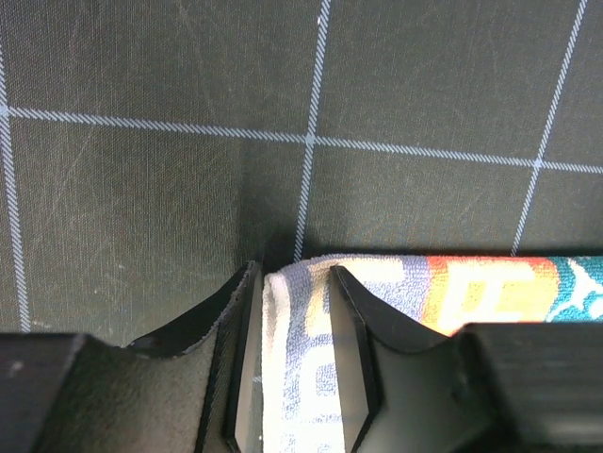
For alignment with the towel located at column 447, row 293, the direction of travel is right.
